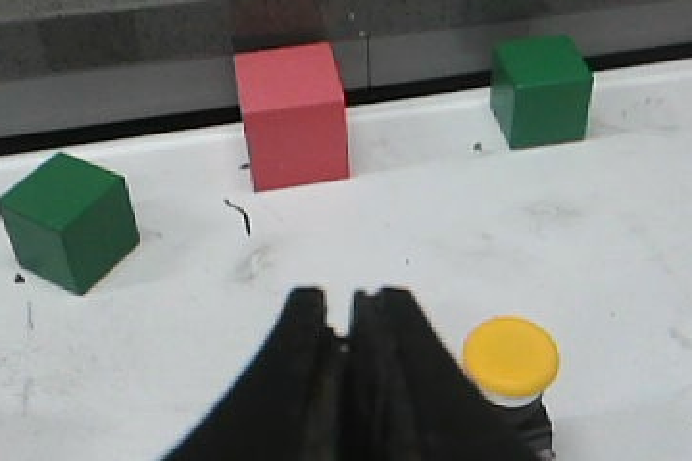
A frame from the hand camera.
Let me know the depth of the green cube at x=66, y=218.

18.9 in

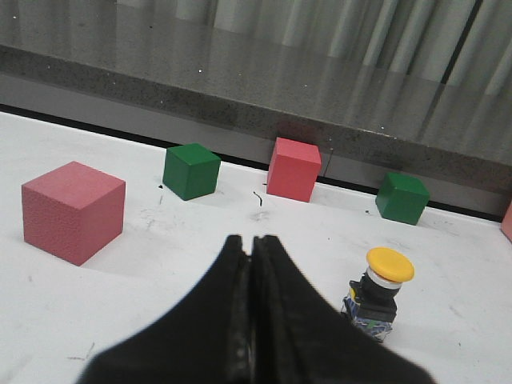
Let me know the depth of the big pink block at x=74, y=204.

12.4 in

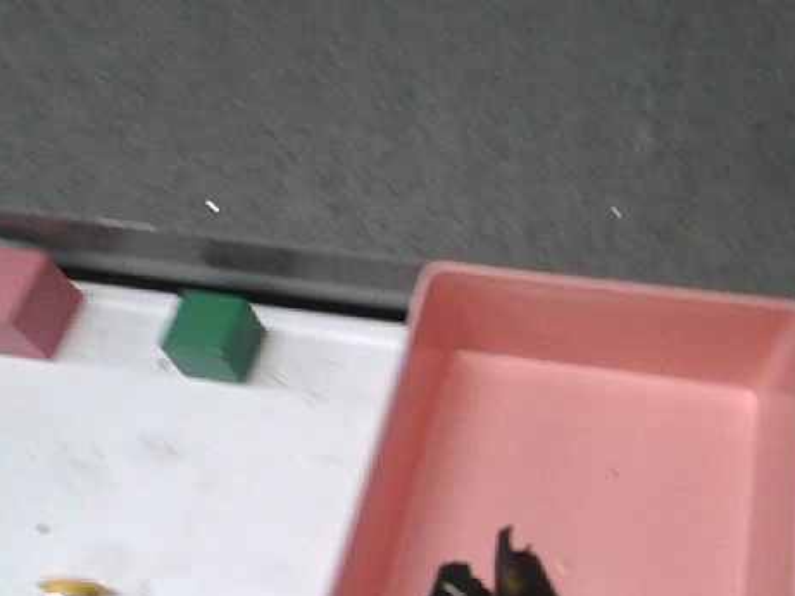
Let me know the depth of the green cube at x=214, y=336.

23.0 in

